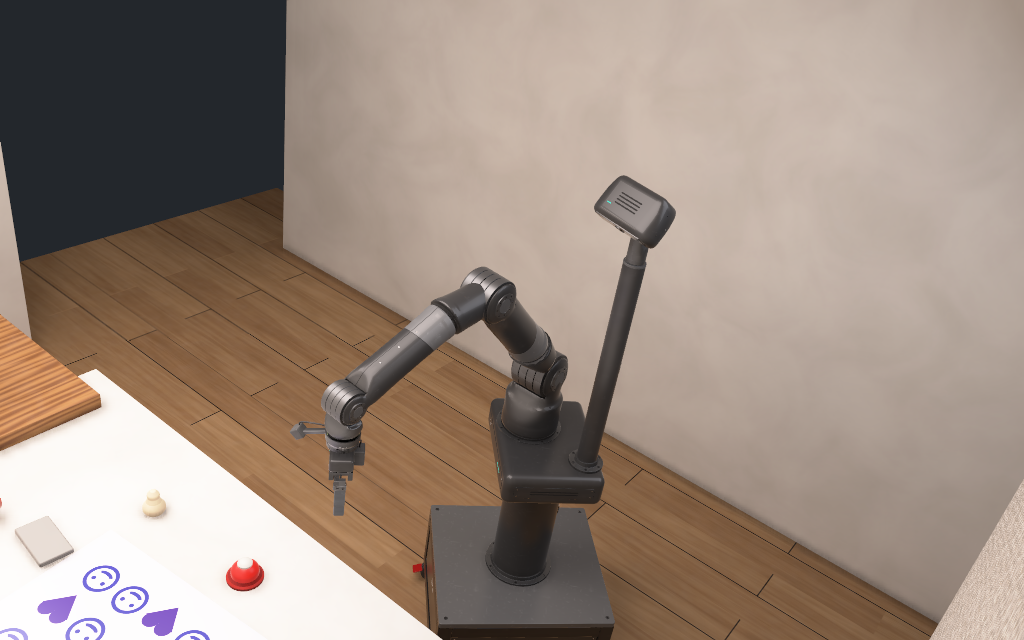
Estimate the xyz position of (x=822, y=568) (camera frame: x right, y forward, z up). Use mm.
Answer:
(1130, 3255, -904)

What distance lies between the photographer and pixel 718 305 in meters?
3.211

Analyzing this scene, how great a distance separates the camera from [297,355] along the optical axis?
3897mm

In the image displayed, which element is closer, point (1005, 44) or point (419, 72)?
point (1005, 44)

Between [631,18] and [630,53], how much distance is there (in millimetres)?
115

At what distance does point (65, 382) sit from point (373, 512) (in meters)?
1.185

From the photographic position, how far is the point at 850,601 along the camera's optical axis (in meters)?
3.136

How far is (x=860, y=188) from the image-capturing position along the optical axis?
276.4 centimetres

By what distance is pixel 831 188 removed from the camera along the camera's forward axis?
2819mm

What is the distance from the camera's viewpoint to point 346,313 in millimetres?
4242

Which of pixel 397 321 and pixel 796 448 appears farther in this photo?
pixel 397 321

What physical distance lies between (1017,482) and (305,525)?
2.303 metres

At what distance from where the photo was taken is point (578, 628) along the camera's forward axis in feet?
8.237

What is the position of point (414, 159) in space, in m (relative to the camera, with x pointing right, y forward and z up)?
(-0.424, 3.889, 0.698)

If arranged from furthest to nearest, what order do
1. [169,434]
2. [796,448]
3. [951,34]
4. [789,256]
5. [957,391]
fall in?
1. [796,448]
2. [789,256]
3. [957,391]
4. [951,34]
5. [169,434]

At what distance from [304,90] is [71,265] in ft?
4.554

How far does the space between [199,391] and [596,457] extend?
78.08 inches

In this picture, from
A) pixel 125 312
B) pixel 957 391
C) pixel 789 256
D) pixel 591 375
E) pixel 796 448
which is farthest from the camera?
pixel 125 312

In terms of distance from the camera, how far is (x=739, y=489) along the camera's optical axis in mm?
3429

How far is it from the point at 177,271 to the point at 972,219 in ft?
11.273

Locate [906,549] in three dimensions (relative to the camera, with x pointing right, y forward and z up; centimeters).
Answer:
(136.1, 308.4, -79.2)

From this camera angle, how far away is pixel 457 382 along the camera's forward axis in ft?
12.799
